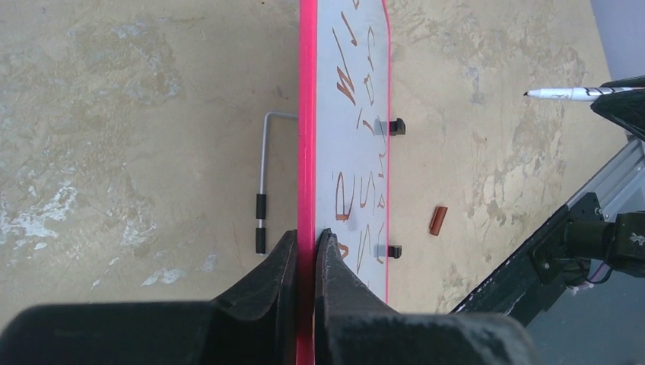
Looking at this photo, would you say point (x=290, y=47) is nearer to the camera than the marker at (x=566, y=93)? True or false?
false
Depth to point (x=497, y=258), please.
50.2 centimeters
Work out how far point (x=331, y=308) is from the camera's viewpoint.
6.9 centimeters
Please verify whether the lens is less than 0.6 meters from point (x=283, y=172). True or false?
true
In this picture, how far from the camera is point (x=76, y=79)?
28.0 centimeters
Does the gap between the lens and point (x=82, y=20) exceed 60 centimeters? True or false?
false
